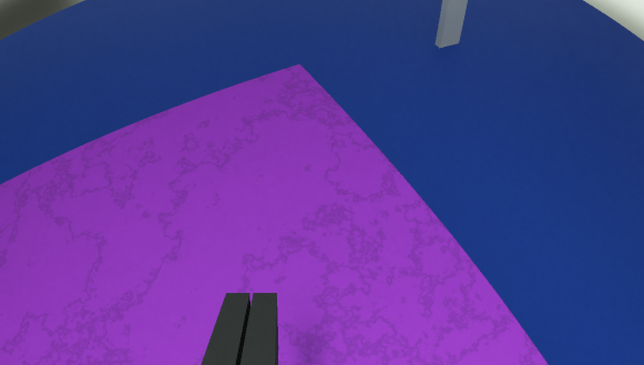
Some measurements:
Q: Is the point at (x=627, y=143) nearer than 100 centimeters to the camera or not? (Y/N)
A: N
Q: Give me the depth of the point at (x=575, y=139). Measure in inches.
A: 71.9 inches
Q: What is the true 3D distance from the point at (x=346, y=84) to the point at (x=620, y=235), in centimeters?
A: 166.0 centimeters
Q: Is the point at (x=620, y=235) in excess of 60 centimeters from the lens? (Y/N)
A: Y
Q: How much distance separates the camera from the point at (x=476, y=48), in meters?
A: 2.384 meters
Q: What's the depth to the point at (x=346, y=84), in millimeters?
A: 2070 millimeters
